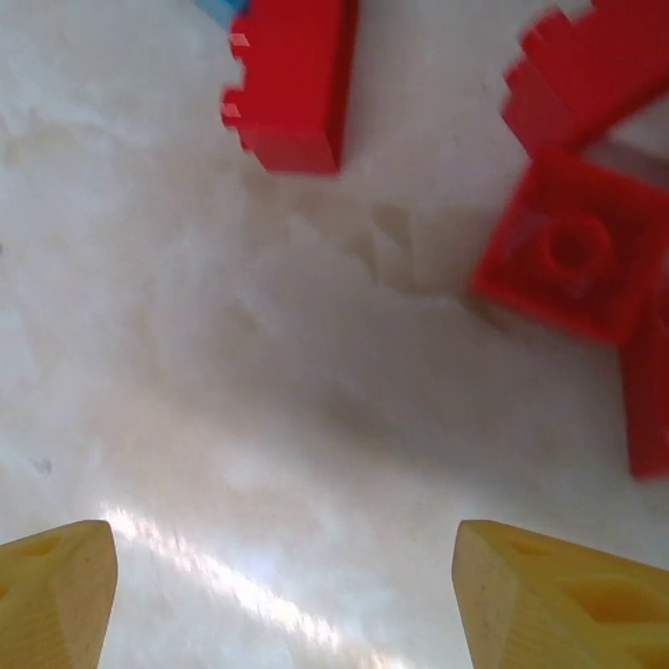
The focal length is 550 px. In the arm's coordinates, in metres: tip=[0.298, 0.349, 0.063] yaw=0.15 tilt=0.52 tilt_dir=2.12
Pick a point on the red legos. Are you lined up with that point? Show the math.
Red legos: pixel (581, 258)
Going straight down, the gripper lands at: (326, 479)
Error right in the image ≈ 0.056 m
Error up in the image ≈ 0.052 m
Image right, in the arm's axes = (cos(yaw), sin(yaw)) = (cos(0.15), sin(0.15)) = (0.989, 0.149)
Image up, in the arm's axes = (-sin(yaw), cos(yaw)) = (-0.149, 0.989)
Move = error right · image right + error up · image up = 0.056 · (0.989, 0.149) + 0.052 · (-0.149, 0.989) = (0.048, 0.060) m
Target = tip + move = (0.298, 0.349) + (0.048, 0.060) = (0.346, 0.409) m
Length of the move = √(0.048² + 0.060²) = 0.077 m
Lined up (within 0.02 m)? 0.077 ≥ 0.02, so no
